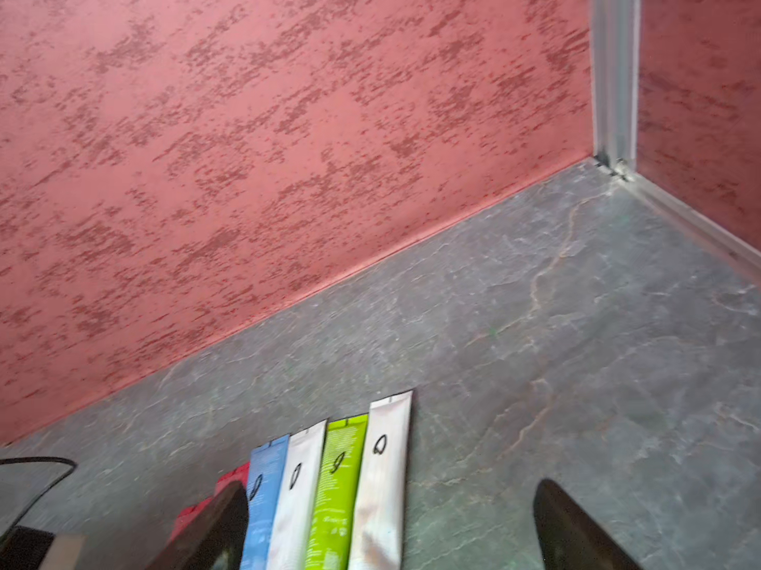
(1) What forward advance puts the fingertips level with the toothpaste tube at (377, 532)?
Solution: About 0.097 m
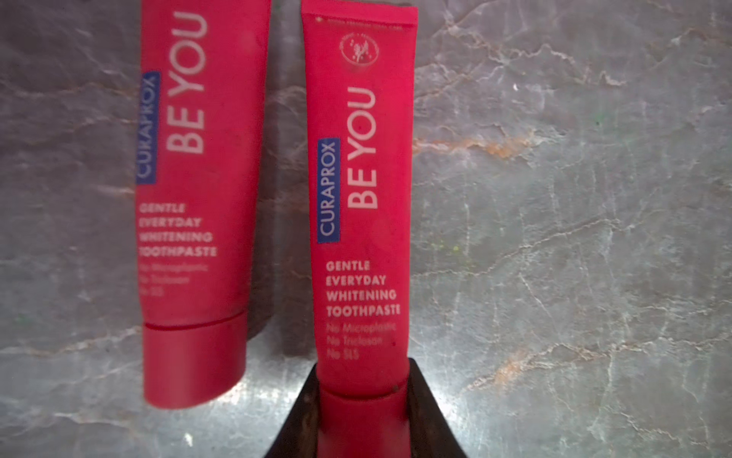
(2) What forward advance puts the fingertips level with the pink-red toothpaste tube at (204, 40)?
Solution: About 0.034 m
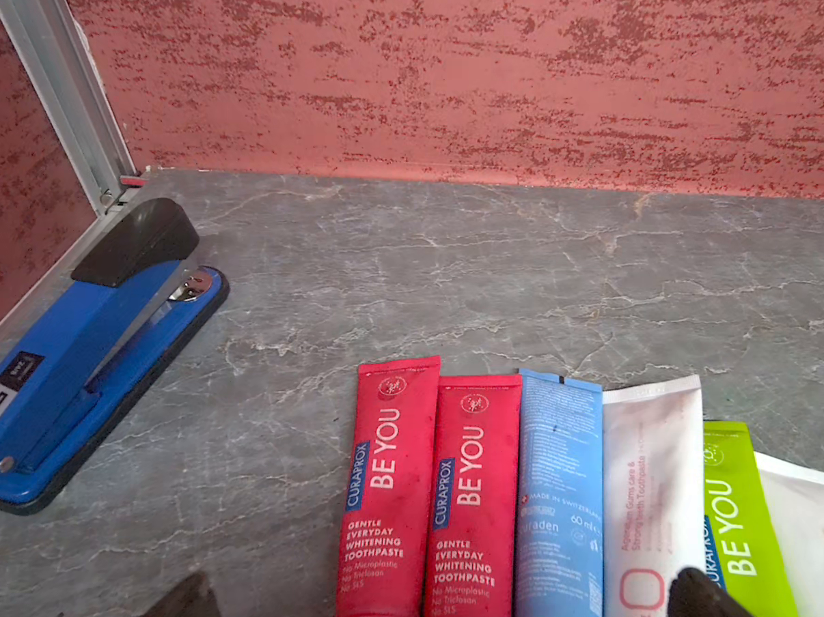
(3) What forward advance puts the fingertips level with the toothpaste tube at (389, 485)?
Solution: About 0.081 m
